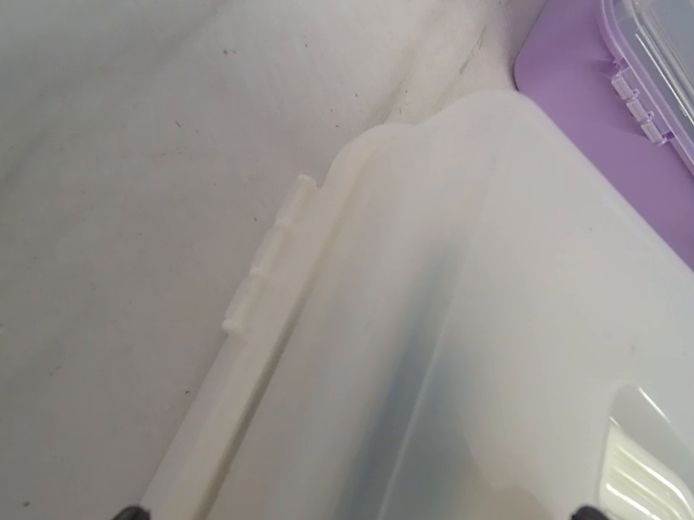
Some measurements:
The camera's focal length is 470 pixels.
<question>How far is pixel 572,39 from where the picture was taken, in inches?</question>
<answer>Close to 10.6 in.</answer>
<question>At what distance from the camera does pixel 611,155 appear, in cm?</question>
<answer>I'd estimate 30.2 cm.</answer>
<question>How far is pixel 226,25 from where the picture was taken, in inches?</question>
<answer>Depth: 8.4 in.</answer>
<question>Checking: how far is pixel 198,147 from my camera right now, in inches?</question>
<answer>7.9 in or so.</answer>
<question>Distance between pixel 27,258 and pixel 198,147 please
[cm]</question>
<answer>My estimate is 7.2 cm.</answer>
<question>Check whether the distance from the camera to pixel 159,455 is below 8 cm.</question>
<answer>no</answer>
